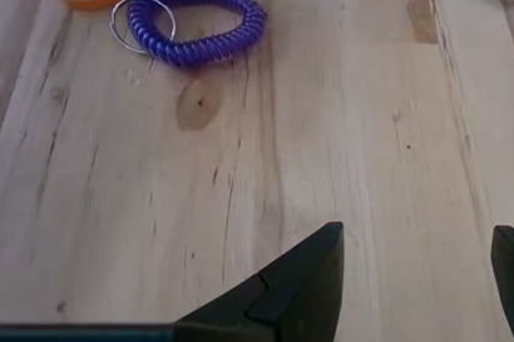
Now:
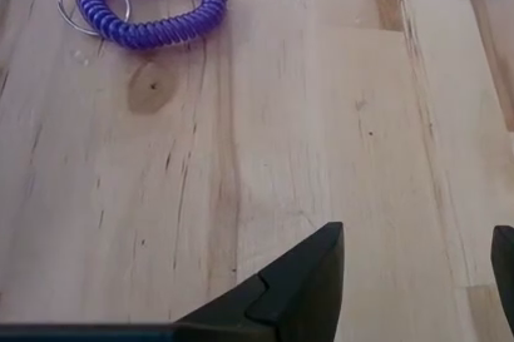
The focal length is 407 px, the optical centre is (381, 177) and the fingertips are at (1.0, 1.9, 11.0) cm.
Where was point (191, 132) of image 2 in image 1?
[235, 147]
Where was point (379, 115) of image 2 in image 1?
[415, 128]
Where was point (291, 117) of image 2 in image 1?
[330, 130]
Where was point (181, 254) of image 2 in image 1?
[228, 268]
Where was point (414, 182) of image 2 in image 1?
[452, 194]
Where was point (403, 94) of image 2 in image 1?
[439, 106]
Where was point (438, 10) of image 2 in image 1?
[471, 21]
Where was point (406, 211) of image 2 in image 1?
[445, 222]
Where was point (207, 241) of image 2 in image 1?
[253, 254]
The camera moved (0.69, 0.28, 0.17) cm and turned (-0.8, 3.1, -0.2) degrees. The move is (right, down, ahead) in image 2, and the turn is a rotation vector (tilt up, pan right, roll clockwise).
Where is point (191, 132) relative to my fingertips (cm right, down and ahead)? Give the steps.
Same point in image 1: (235, 147)
Lens distortion: small
With the camera's turn undone = (235, 147) rotated by (0.8, -3.1, 0.2) degrees = (210, 140)
Parallax in x = 210 - 191 = 19 px
Pixels from centre = 210 - 381 = -171 px
Depth = (focal length * move right - pixels from centre * move ahead) / parallax = (407 * 0.69 - (-171) * 0.17) / 19 = (280.83 - (-29.07)) / 19 = 309.9 / 19 = 16.3 cm
Right of the camera = (x - centre x) * depth / focal length = (191 - 381) * 16.3 / 407 = -7.6 cm
Down from the camera = (y - centre y) * depth / focal length = (132 - 177) * 16.3 / 407 = -1.8 cm
Offset = (right, down, depth) - fingertips = (-7.6, -1.8, 16.3) - (1.0, 1.9, 11.0) = (-8.6, -3.7, 5.3) cm
Between the fingers? no
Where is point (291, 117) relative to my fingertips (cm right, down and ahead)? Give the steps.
Same point in image 1: (330, 130)
Lens distortion: small
With the camera's turn undone = (330, 130) rotated by (0.8, -3.1, 0.2) degrees = (308, 124)
Parallax in x = 308 - 291 = 17 px
Pixels from centre = 308 - 381 = -73 px
Depth = (focal length * move right - pixels from centre * move ahead) / parallax = (407 * 0.69 - (-73) * 0.17) / 17 = (280.83 - (-12.41)) / 17 = 293.24 / 17 = 17.2 cm
Right of the camera = (x - centre x) * depth / focal length = (291 - 381) * 17.2 / 407 = -3.8 cm
Down from the camera = (y - centre y) * depth / focal length = (117 - 177) * 17.2 / 407 = -2.5 cm
Offset = (right, down, depth) - fingertips = (-3.8, -2.5, 17.2) - (1.0, 1.9, 11.0) = (-4.8, -4.4, 6.2) cm
Between the fingers? no
